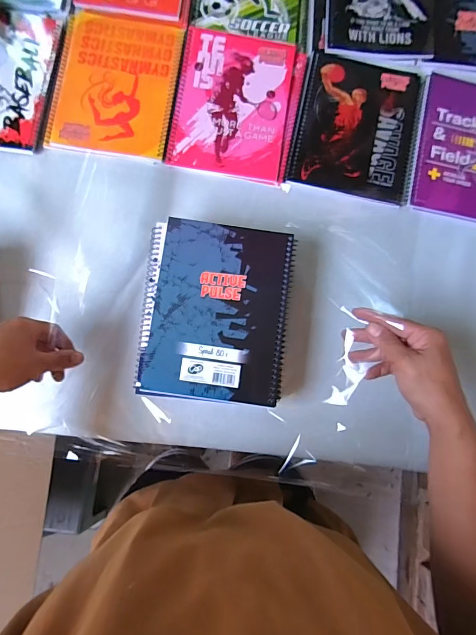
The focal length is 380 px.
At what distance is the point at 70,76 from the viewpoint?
0.503 m

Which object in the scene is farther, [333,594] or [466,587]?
[466,587]

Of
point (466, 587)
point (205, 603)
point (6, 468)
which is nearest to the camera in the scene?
point (205, 603)

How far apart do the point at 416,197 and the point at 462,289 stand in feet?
0.437

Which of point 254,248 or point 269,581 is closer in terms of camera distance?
point 269,581

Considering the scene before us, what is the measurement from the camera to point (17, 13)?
505mm

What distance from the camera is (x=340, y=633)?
0.715 ft

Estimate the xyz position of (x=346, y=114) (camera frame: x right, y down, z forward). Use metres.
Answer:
(0.145, -0.274, 0.525)

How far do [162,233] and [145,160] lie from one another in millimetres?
127

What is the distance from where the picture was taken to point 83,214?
1.518 feet

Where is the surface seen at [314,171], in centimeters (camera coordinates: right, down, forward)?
(9.9, -19.3, 51.0)

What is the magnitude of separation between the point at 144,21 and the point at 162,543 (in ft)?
2.066

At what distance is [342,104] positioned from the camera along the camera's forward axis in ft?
1.728

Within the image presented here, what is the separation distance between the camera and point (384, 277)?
503mm

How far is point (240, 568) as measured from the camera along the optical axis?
25.5cm

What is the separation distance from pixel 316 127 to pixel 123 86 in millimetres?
264

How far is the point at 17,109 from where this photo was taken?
489 millimetres

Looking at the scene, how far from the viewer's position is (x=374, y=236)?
506mm

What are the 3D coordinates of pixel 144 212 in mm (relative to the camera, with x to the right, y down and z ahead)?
(-123, -136, 491)

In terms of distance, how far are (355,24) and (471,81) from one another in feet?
0.583

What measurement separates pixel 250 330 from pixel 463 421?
0.213 metres

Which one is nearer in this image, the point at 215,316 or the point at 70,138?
the point at 215,316

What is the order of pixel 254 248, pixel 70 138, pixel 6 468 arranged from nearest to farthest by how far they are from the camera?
1. pixel 254 248
2. pixel 70 138
3. pixel 6 468
